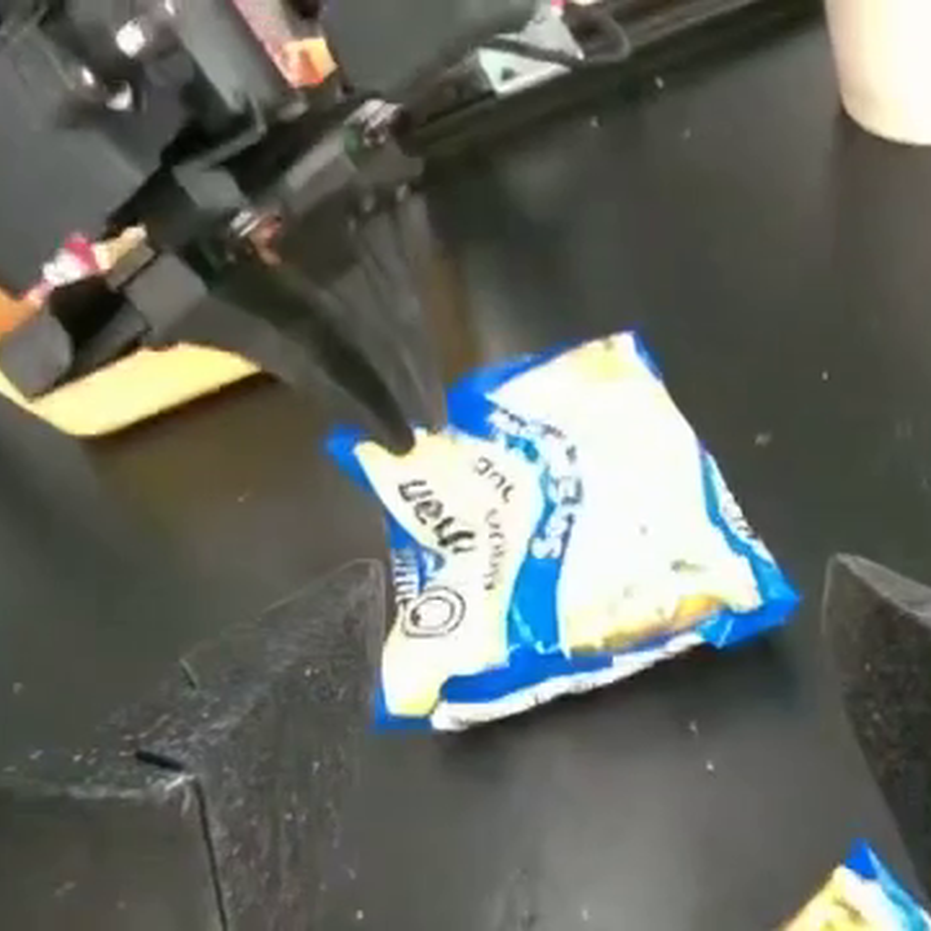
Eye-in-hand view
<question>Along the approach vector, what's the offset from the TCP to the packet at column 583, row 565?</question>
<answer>4.4 in</answer>
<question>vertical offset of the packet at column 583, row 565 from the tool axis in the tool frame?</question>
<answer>down: 2.1 in</answer>
